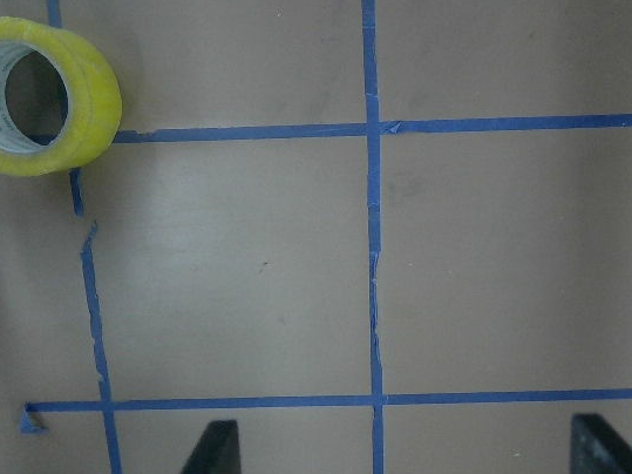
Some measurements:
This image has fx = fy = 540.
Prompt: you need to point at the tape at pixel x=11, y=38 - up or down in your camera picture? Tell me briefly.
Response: Should be up.

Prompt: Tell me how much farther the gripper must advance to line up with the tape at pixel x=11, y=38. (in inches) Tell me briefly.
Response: Still 9.2 inches.

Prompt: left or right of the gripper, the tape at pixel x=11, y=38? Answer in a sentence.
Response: Pretty sure it's left.

